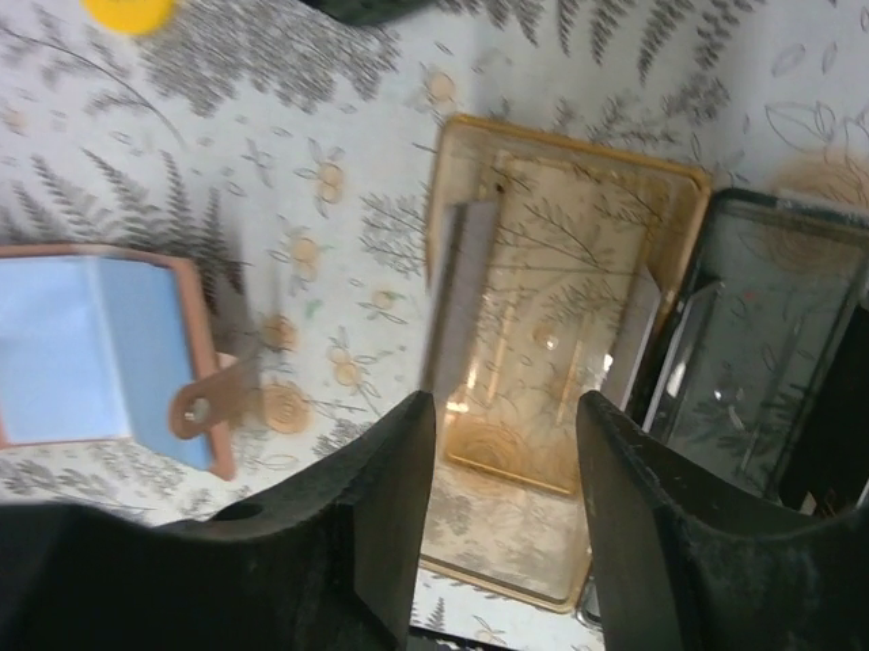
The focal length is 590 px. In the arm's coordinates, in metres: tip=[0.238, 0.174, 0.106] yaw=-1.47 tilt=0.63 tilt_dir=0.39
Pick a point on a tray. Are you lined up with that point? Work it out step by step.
Tray: at (564, 217)
Where the gripper would land, going straight down: (558, 308)
Offset right in the picture: about 0.002 m
Offset up in the picture: about 0.038 m
Picture right, in the arm's axes = (cos(yaw), sin(yaw)) = (cos(-1.47), sin(-1.47)) = (0.101, -0.995)
Picture up, in the arm's axes = (-sin(yaw), cos(yaw)) = (0.995, 0.101)
Move = offset right * picture right + offset up * picture up = 0.002 * (0.101, -0.995) + 0.038 * (0.995, 0.101) = (0.038, 0.002) m
Goal = tip + move = (0.238, 0.174) + (0.038, 0.002) = (0.276, 0.176) m
Distance to move = sqrt(0.038^2 + 0.002^2) = 0.038 m
Lined up (within 0.02 m)? 0.038 >= 0.02, so no
